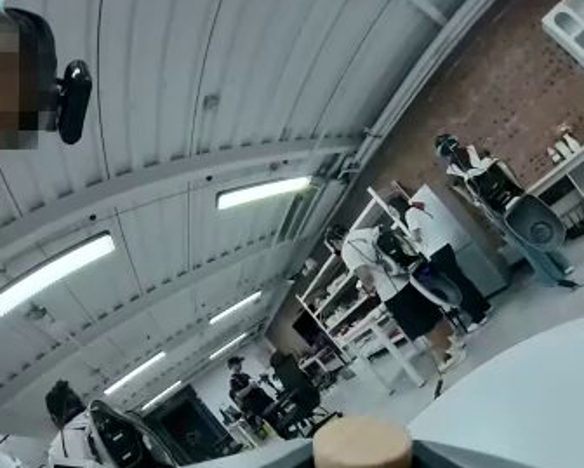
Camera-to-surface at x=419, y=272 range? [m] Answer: approx. 1.77m
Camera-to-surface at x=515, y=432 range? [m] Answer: approx. 0.17m
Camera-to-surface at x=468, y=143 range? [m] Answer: approx. 2.77m
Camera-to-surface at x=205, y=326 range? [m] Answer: approx. 5.05m
